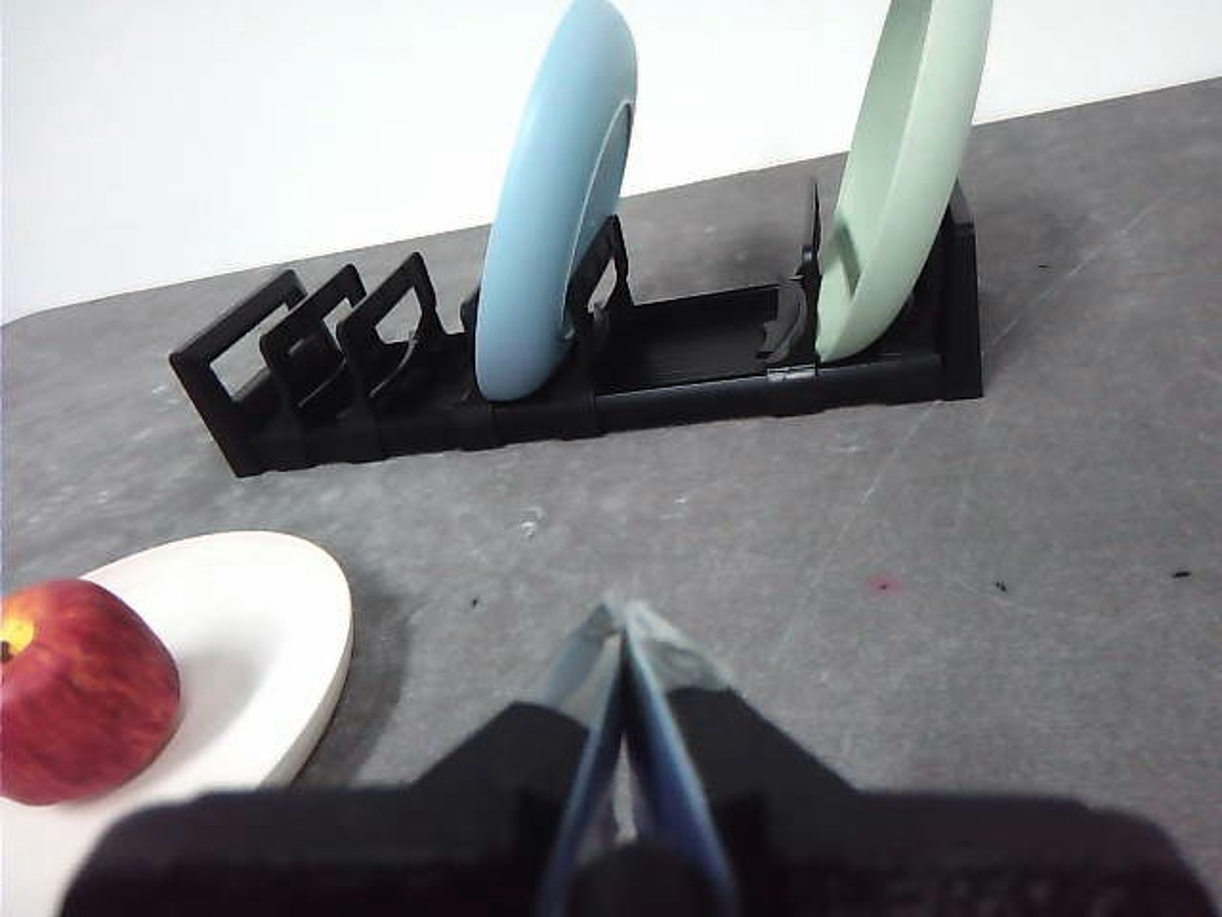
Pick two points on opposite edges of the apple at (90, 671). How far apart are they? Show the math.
Physical size ≈ 7.3 cm
Opposite edges: (90, 581), (90, 799)
Size in the image = 799 - 581 = 218 px
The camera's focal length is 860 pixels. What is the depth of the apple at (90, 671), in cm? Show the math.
Distance = focal length × physical size / size in the image = 860 × 7.3 / 218 = 28.8 cm
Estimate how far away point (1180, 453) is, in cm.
31.4
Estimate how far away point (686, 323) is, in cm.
50.5
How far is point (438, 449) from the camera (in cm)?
46.1
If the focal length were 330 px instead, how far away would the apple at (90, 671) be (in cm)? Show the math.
Distance = focal length × physical size / size in the image = 330 × 7.3 / 218 = 11.1 cm
